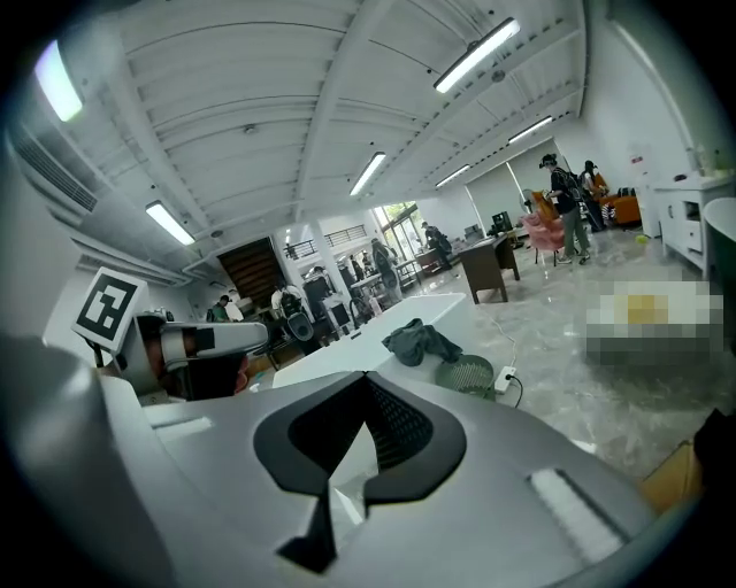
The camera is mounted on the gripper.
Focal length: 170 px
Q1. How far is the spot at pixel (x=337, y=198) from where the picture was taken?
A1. 377.5 cm

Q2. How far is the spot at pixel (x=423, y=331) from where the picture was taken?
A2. 89.2 cm

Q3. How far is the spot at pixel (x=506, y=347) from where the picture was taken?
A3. 114.5 cm

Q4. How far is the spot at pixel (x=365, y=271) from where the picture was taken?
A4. 467.0 cm

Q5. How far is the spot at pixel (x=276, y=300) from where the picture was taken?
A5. 279.9 cm

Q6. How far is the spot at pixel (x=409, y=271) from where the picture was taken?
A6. 484.0 cm

